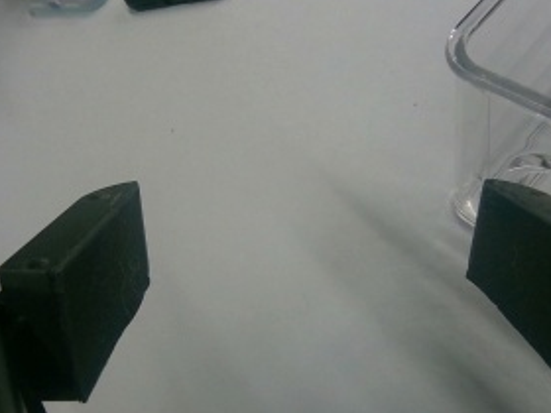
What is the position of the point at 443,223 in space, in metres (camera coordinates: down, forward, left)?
(0.006, 0.145, -0.057)

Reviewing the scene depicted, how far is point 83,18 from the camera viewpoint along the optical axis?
0.932ft

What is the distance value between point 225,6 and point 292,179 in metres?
0.124

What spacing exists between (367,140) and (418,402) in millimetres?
96

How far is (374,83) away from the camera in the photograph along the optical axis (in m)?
0.181

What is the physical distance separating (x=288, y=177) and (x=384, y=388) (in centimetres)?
8.6

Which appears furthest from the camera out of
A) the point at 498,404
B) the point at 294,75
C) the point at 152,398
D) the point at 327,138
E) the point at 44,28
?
the point at 44,28

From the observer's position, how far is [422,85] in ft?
0.566

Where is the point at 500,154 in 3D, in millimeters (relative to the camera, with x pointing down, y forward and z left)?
(-18, 148, -79)

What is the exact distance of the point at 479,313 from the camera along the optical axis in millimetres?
129

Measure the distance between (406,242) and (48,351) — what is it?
11.3 centimetres

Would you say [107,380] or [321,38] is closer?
[107,380]

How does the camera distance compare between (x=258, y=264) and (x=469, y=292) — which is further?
(x=258, y=264)

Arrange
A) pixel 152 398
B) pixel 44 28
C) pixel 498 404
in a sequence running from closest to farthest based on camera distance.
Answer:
pixel 498 404 < pixel 152 398 < pixel 44 28

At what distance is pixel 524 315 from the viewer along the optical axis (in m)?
0.081

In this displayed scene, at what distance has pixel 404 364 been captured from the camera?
0.425ft

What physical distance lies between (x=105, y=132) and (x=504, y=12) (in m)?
0.195

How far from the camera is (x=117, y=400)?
15.7 cm

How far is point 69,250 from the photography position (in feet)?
0.238

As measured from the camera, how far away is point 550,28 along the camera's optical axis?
164 millimetres

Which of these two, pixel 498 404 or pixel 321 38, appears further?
pixel 321 38

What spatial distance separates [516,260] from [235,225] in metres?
0.110

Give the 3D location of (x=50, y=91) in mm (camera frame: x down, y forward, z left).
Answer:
(-70, 260, 136)
